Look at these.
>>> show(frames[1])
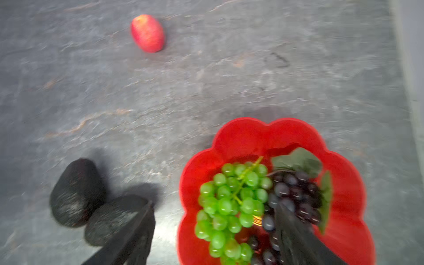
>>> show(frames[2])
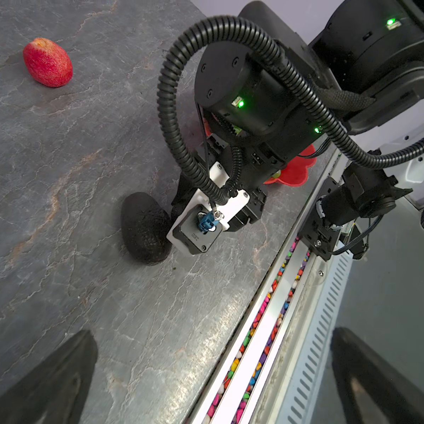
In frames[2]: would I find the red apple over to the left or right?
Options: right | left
left
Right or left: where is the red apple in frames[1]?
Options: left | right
left
